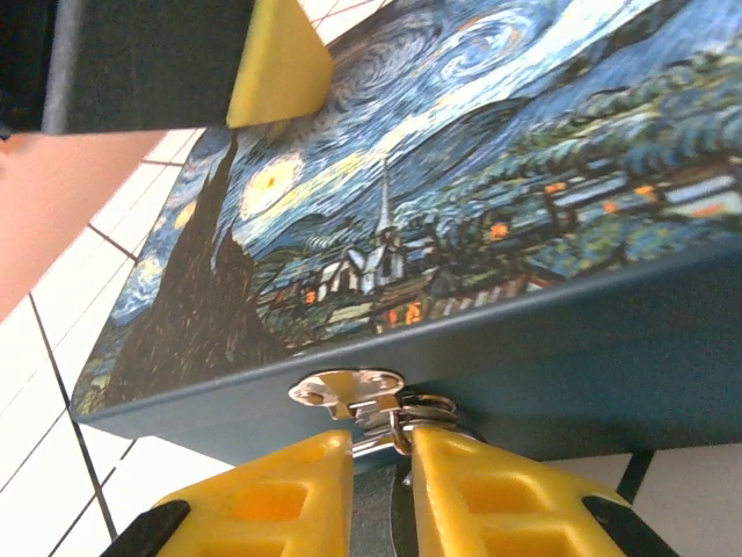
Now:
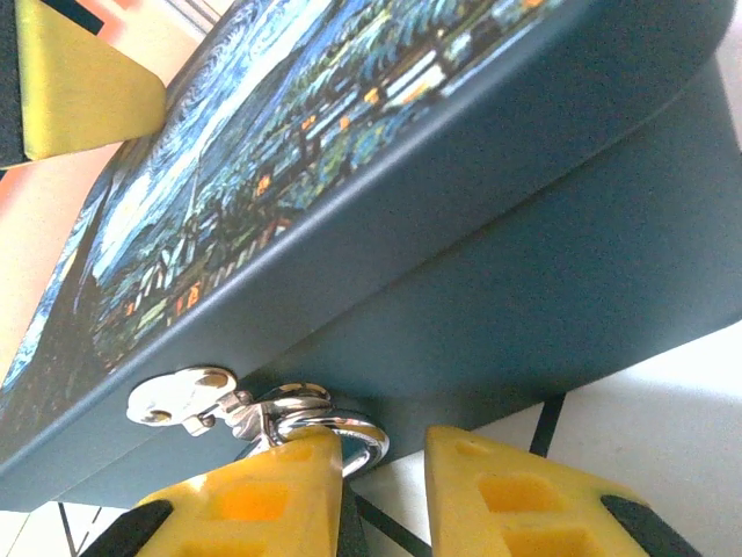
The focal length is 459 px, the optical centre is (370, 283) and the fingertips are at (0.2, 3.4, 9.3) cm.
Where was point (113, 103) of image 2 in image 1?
[296, 84]
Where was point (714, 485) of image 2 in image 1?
out of view
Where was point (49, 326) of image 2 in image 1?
[172, 273]
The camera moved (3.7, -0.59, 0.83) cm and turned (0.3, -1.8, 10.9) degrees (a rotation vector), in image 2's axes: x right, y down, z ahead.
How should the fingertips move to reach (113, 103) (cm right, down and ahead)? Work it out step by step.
Match in image 1: (296, 84)
Lens distortion: small
Corrected for the turn = (296, 84) rotated by (-0.3, 1.8, -10.9) degrees = (275, 104)
Parallax in x = 275 - 113 = 162 px
Pixels from centre = 275 - 370 = -95 px
Depth = (focal length * move right - pixels from centre * move ahead) / parallax = (459 * 3.7 - (-95) * 0.83) / 162 = (1698.3 - (-78.85)) / 162 = 1777.15 / 162 = 11.0 cm
Right of the camera = (x - centre x) * depth / focal length = (113 - 370) * 11.0 / 459 = -6.2 cm
Down from the camera = (y - centre y) * depth / focal length = (103 - 283) * 11.0 / 459 = -4.3 cm
From the fingertips = (right, down, depth) - fingertips = (-6.2, -4.3, 11.0) - (0.2, 3.4, 9.3) = (-6.4, -7.7, 1.7) cm
Would closing now pinch that exact spot? no
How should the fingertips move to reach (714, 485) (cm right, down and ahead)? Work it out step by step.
Match in image 1: out of view, so can't triangulate
Depth: about 7.4 cm
Right of the camera = (x - centre x) * depth / focal length = (714 - 370) * 7.4 / 459 = 5.5 cm
Down from the camera = (y - centre y) * depth / focal length = (485 - 283) * 7.4 / 459 = 3.3 cm
From the fingertips = (right, down, depth) - fingertips = (5.5, 3.3, 7.4) - (0.2, 3.4, 9.3) = (5.3, -0.1, -1.9) cm
Would closing now pinch that exact spot? no
